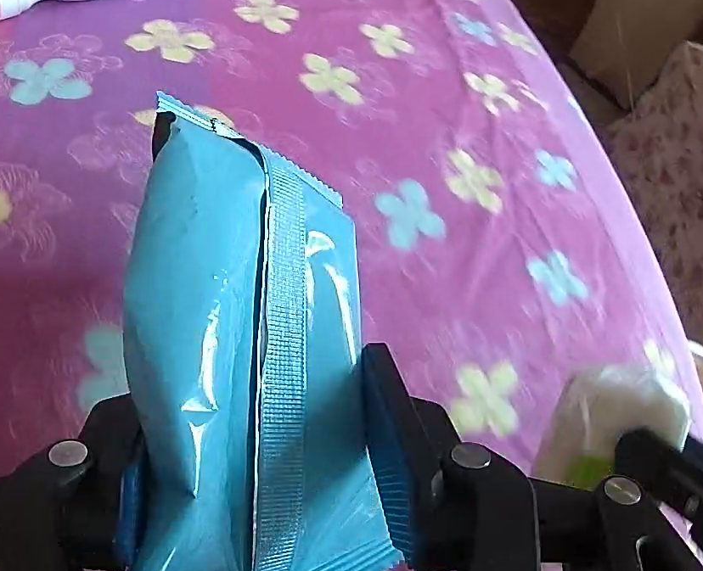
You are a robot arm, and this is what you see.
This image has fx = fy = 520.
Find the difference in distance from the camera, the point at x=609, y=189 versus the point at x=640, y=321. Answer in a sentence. It's 0.060m farther away.
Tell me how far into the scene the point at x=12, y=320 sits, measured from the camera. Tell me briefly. 0.149m.
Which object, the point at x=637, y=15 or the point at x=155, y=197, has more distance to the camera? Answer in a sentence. The point at x=637, y=15 is the more distant one.
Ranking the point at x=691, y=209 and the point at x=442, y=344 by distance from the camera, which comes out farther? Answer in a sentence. The point at x=691, y=209, it's more distant.
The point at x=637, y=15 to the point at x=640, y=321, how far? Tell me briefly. Around 1.505m, point to point.
